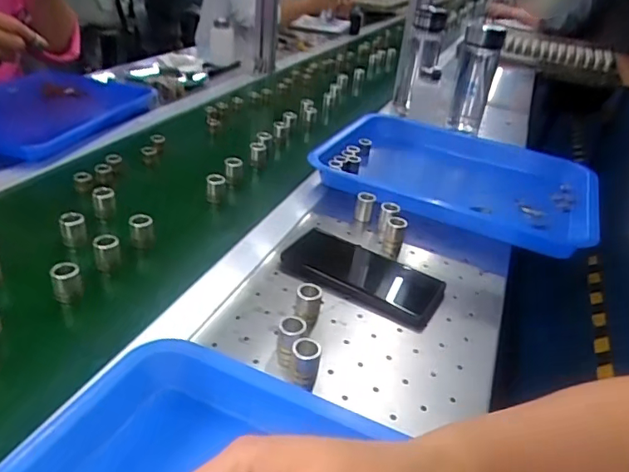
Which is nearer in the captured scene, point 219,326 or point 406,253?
point 219,326

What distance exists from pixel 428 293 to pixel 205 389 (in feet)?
0.799

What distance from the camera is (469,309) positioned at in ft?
1.669

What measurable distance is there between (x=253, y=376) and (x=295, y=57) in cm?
166.0

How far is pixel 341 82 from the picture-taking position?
1212 millimetres

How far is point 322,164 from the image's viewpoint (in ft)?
2.321

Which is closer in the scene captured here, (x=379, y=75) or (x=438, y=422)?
(x=438, y=422)

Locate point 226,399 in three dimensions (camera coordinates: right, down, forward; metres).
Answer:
(-0.063, 0.118, 0.370)

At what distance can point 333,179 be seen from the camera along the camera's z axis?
0.702 metres

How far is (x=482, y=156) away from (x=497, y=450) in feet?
2.242

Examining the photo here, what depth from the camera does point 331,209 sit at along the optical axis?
2.293 ft

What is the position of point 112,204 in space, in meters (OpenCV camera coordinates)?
(-0.236, -0.037, 0.600)

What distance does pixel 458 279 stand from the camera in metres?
0.552

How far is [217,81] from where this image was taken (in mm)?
1528

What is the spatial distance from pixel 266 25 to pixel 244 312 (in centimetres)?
89.4

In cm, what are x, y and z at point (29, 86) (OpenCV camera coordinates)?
(-51.4, -26.9, 92.5)

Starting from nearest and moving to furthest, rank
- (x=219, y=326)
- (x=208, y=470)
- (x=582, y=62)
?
(x=208, y=470), (x=219, y=326), (x=582, y=62)

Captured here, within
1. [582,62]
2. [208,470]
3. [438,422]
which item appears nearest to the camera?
[208,470]

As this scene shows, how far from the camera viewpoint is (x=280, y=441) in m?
0.210

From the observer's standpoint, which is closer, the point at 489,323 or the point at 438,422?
the point at 438,422

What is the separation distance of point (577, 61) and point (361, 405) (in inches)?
69.50

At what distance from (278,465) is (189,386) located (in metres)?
0.192

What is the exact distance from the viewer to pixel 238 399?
14.47 inches
